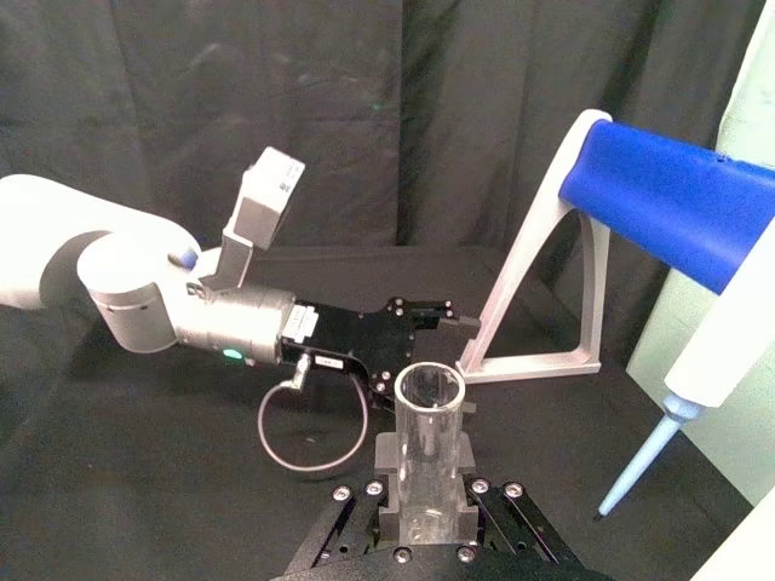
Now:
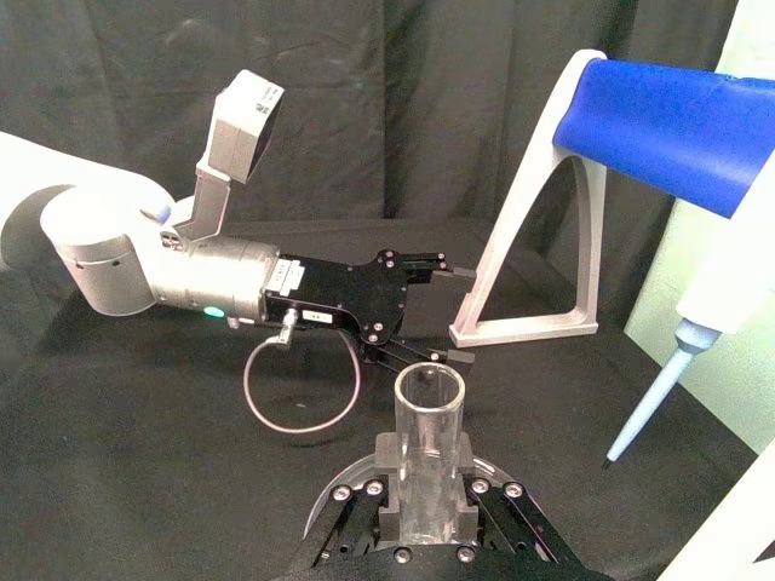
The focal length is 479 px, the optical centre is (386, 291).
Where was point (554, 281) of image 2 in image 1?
[560, 316]
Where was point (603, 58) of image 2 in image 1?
[609, 120]
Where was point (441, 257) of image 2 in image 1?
[448, 305]
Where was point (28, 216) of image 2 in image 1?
[65, 260]
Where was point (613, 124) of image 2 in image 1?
[615, 187]
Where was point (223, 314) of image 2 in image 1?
[241, 356]
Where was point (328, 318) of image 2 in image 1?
[339, 364]
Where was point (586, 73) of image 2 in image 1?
[592, 133]
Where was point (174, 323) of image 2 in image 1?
[193, 351]
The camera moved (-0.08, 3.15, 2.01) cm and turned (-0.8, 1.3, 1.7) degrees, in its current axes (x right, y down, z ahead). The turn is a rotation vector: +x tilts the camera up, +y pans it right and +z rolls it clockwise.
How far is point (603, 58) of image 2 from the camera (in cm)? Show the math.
Same point in image 1: (609, 120)
Lens distortion: small
Without the rotation = (609, 120) rotated by (0.8, -1.3, -1.7) degrees = (592, 108)
Parallax in y = 108 - 58 = 50 px
Pixels from centre = 108 - 291 = -183 px
Depth = (focal length * move down - pixels from centre * move ahead) / parallax = (479 * 3.15 - (-183) * 2.01) / 50 = (1508.85 - (-367.83)) / 50 = 1876.68 / 50 = 37.5 cm
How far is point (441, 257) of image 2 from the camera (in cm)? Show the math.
Same point in image 1: (448, 305)
Lens distortion: small
Without the rotation = (448, 305) rotated by (0.8, -1.3, -1.7) degrees = (437, 297)
Parallax in y = 297 - 257 = 40 px
Pixels from centre = 297 - 291 = 6 px
Depth = (focal length * move down - pixels from centre * move ahead) / parallax = (479 * 3.15 - 6 * 2.01) / 40 = (1508.85 - 12.06) / 40 = 1496.79 / 40 = 37.4 cm
